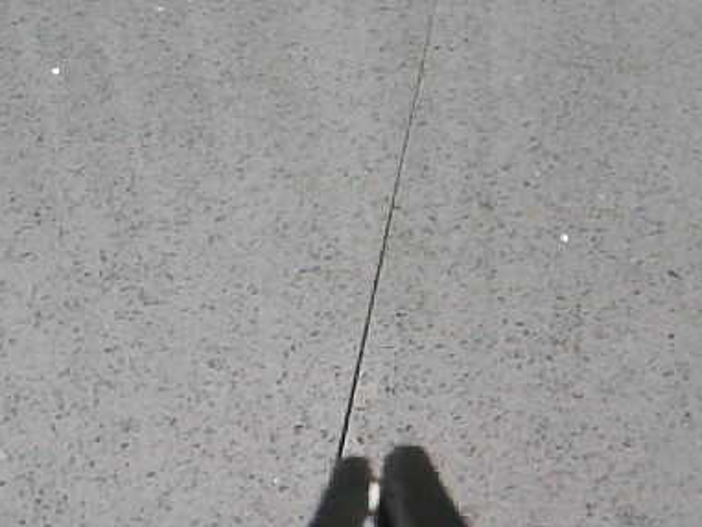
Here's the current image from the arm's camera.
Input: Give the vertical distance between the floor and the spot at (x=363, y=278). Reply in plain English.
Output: Measured up from the floor, the spot at (x=363, y=278) is at 0 mm.
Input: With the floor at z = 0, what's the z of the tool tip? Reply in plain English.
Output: The tool tip's height over the floor is 181 mm.
